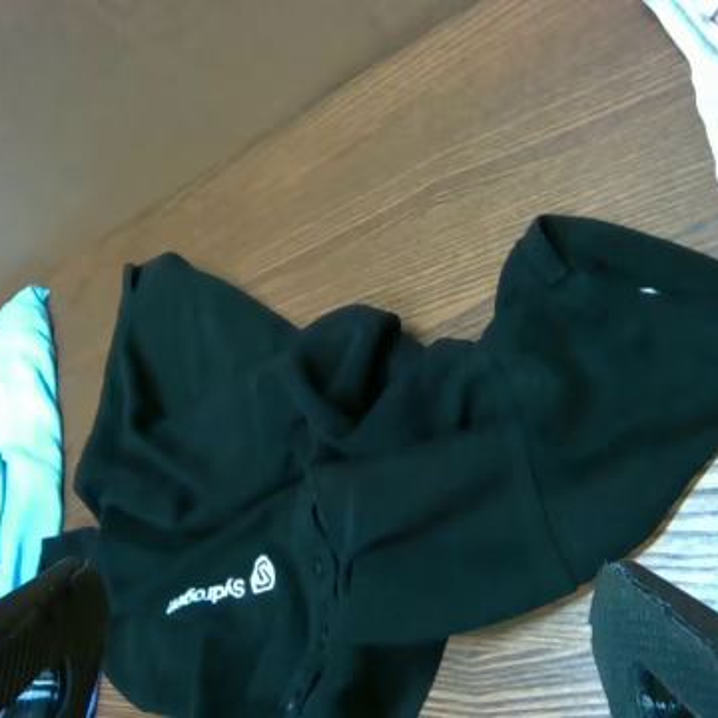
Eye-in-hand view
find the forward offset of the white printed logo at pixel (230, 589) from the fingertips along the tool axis Roughly 23.9cm
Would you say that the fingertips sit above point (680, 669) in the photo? Yes
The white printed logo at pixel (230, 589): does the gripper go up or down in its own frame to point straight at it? Down
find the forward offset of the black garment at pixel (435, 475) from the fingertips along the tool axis Roughly 17.9cm
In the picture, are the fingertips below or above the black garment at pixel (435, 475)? Below
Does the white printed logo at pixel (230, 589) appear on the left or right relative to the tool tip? Left
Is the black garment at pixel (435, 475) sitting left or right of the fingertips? Right
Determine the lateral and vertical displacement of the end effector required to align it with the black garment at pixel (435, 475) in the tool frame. 4.0cm right, then 10.4cm down
